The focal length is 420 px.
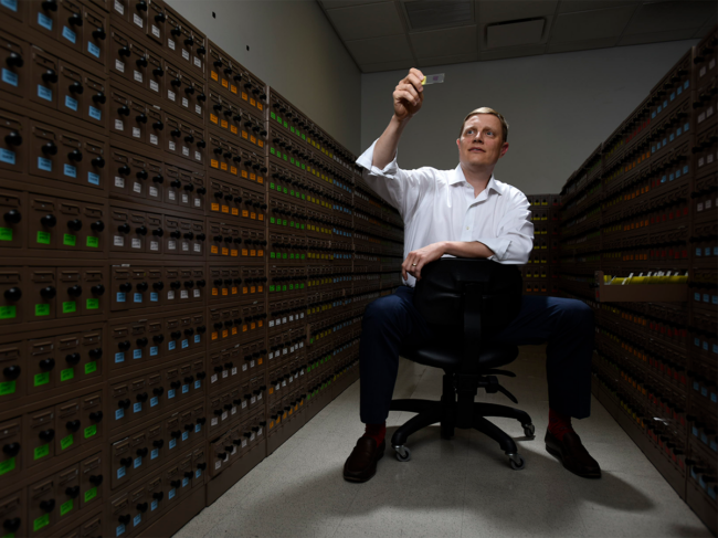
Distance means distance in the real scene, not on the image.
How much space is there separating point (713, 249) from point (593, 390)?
6.00 ft

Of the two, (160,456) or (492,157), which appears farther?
(492,157)

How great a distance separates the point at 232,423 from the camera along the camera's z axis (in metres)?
1.58

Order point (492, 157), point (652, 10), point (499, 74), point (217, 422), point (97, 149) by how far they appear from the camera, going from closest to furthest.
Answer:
point (97, 149)
point (217, 422)
point (492, 157)
point (652, 10)
point (499, 74)

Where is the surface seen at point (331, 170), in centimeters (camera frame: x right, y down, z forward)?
(-17, -62, 265)

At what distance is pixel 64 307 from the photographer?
0.94 metres

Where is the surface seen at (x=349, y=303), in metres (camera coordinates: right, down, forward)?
(-0.07, 0.24, 2.99)

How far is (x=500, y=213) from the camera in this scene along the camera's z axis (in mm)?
1923

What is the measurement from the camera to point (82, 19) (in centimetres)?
96

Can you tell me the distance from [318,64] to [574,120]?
3.02 metres

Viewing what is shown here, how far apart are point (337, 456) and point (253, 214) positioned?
1.09m

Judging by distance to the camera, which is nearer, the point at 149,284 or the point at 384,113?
the point at 149,284

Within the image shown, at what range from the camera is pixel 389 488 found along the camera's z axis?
1.52 m

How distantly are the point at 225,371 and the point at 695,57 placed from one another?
6.60ft

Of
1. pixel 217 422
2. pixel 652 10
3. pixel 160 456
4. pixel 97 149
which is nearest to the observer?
pixel 97 149

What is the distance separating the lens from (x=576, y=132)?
15.9 ft

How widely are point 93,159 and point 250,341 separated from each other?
3.03ft

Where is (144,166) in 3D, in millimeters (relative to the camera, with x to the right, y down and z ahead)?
(-595, -284, 1164)

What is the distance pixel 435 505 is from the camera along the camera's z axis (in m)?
1.42

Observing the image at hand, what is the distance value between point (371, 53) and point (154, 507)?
495 cm

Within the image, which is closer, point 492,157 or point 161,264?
point 161,264

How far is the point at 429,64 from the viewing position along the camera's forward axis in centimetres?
521

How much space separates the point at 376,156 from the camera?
1.72 meters
